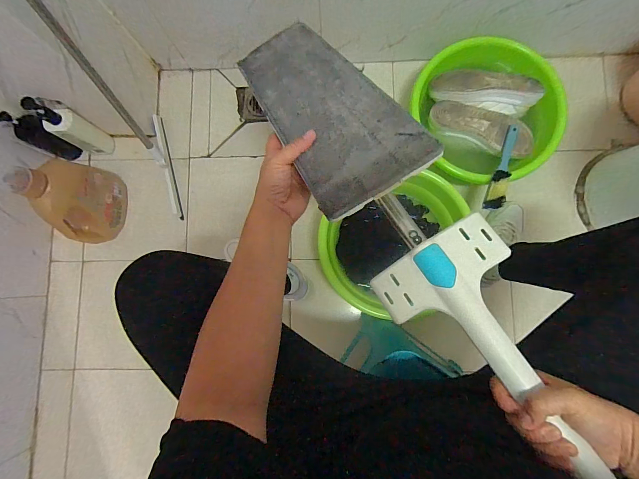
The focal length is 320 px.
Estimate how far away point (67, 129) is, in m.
0.79
